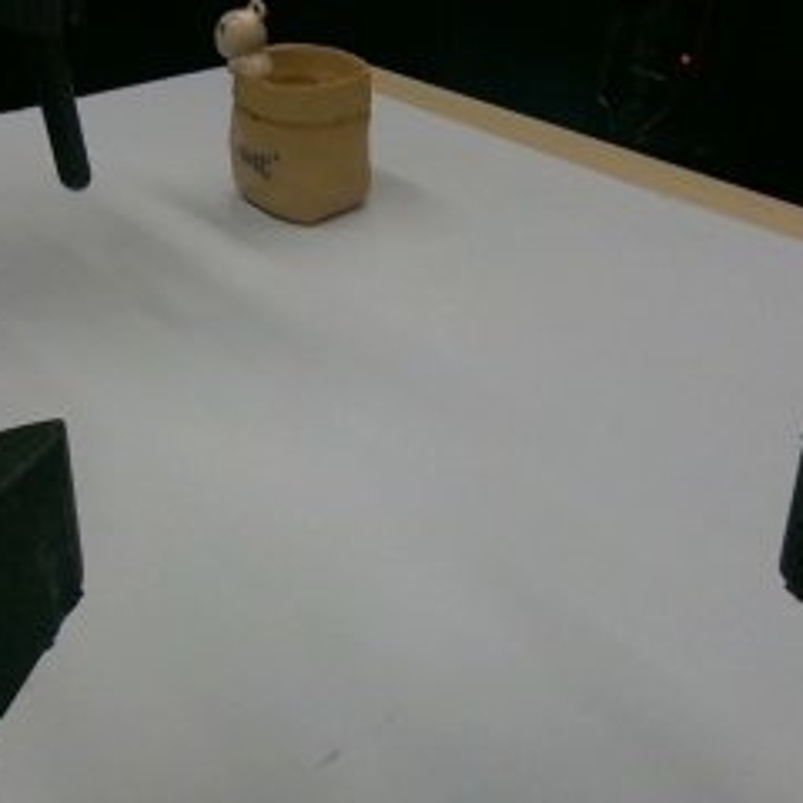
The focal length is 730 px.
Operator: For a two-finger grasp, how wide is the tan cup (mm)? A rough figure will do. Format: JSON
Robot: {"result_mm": 74}
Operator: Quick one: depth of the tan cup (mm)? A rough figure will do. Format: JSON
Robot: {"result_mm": 369}
